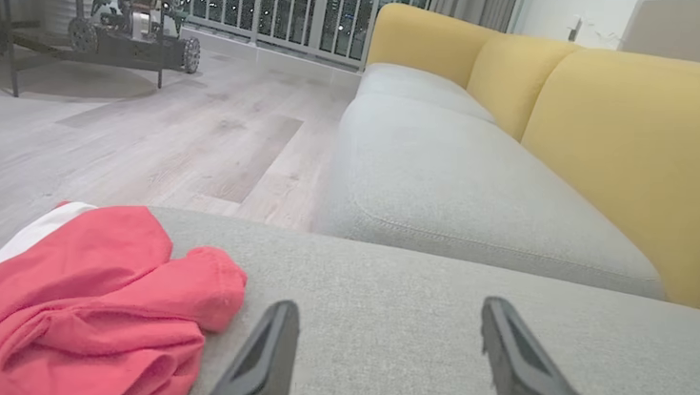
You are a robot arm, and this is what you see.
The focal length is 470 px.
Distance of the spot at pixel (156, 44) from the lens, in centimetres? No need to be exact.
241
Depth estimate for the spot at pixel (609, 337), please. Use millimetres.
389
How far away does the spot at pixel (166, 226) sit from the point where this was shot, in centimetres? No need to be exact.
43
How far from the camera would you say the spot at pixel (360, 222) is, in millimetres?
657
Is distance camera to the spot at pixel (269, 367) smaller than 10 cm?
Yes
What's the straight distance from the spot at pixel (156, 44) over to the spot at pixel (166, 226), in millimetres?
2267
